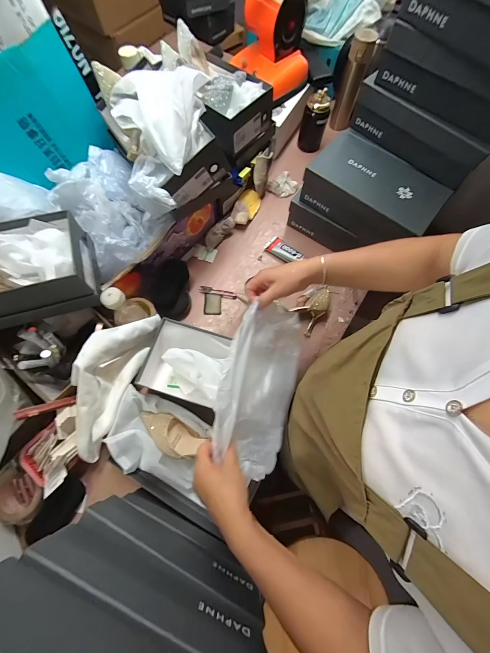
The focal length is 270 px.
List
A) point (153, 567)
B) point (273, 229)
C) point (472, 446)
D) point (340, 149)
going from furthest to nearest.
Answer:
point (273, 229)
point (340, 149)
point (153, 567)
point (472, 446)

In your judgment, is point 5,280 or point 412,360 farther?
point 5,280

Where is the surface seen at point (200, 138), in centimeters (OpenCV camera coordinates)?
(-8.9, -37.2, 53.5)

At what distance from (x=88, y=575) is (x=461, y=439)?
0.413 meters

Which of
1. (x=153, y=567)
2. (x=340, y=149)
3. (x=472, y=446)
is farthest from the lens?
(x=340, y=149)

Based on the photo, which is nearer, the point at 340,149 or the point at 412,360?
the point at 412,360

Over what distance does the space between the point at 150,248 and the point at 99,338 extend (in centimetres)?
22.5

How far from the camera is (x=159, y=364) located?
0.641 metres

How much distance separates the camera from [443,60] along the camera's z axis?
0.477 m

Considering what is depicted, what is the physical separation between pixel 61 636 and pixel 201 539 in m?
0.279

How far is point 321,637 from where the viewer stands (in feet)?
0.901

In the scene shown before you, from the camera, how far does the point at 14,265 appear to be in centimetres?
47.2

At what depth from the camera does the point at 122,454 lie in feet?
1.817

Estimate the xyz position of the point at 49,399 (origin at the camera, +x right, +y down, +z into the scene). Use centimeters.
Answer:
(-39.5, 14.8, 54.3)

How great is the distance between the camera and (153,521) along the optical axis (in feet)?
1.546

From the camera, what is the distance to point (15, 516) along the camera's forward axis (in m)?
0.541

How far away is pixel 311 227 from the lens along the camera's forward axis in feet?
2.454

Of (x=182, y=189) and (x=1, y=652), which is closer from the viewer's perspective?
(x=1, y=652)

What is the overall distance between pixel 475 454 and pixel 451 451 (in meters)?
0.014

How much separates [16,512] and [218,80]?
1062 mm

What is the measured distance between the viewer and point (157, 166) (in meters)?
0.552

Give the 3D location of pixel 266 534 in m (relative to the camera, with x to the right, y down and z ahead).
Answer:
(0.027, 0.263, 0.341)

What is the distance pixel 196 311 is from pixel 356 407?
0.511 meters
